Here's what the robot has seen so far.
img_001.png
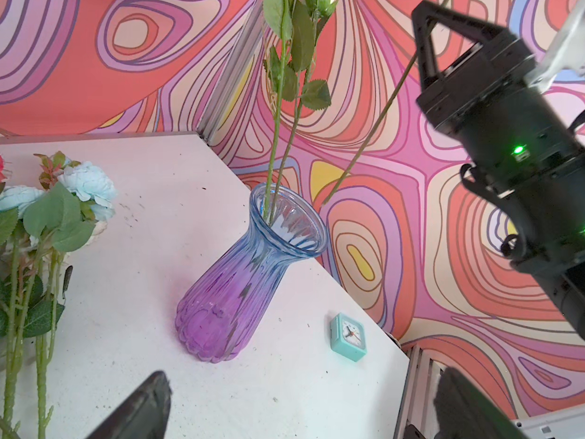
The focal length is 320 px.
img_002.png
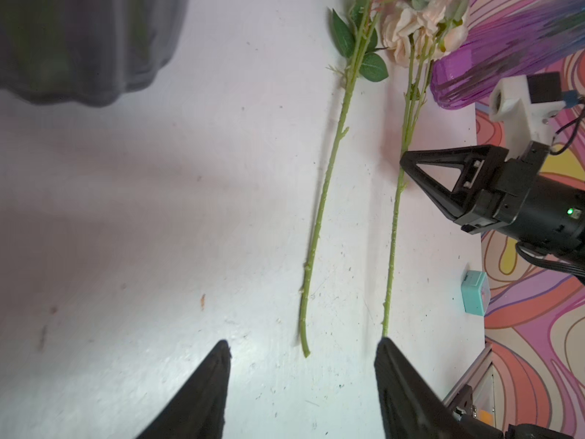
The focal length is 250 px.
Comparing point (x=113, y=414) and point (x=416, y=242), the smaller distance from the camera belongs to point (x=113, y=414).
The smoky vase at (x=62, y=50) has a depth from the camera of 7.7 centimetres.
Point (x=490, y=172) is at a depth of 21.4 centimetres.
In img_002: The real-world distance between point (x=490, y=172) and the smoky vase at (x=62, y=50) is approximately 28.5 centimetres.
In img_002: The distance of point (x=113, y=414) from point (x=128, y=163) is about 11.8 centimetres.
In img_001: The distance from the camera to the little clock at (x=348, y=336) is 56.8 centimetres.
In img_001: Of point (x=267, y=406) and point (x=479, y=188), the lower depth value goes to point (x=479, y=188).
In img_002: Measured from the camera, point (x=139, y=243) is 13.4 centimetres away.
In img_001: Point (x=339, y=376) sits 53.3 centimetres from the camera.
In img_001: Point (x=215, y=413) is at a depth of 38.5 centimetres.
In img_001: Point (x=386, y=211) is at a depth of 68.5 centimetres.
